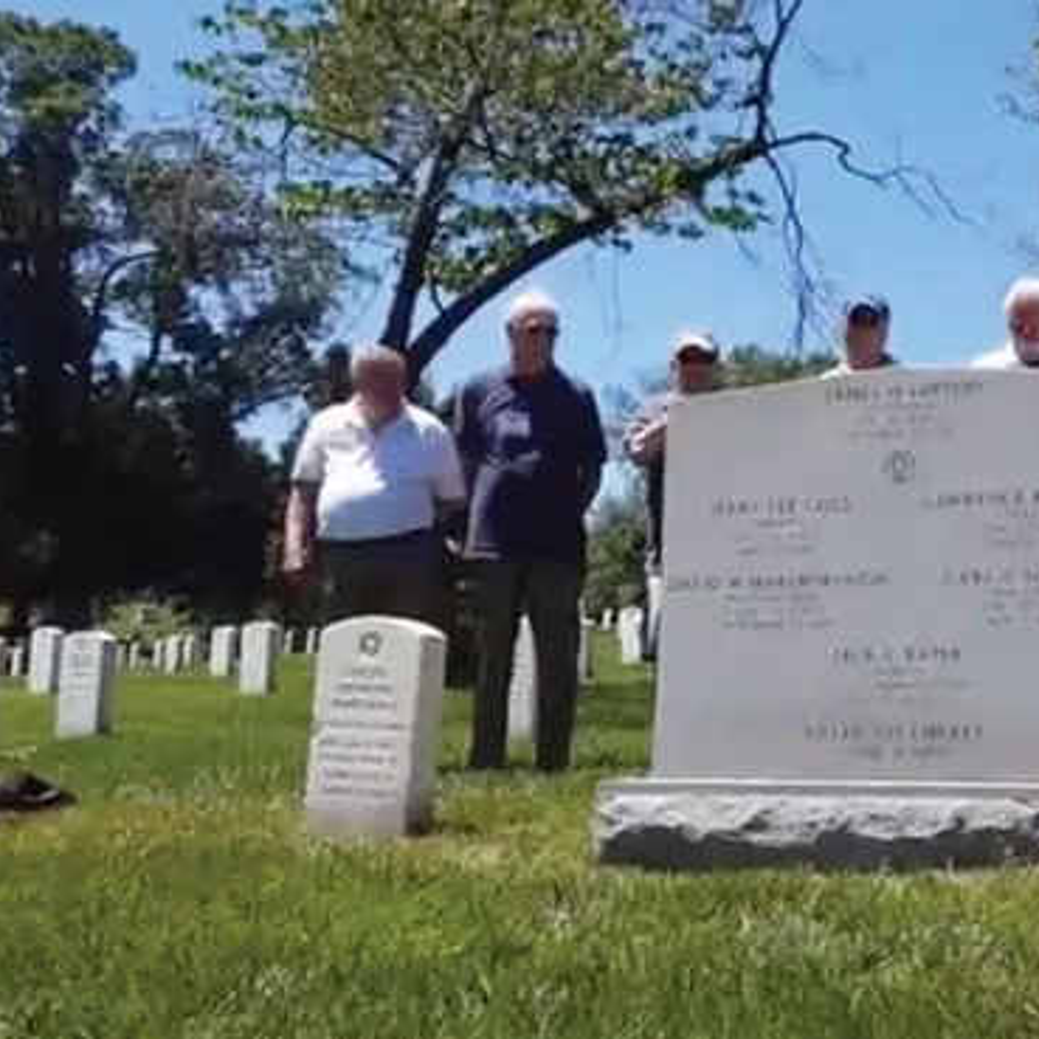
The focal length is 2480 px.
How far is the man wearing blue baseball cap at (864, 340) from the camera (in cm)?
882.0
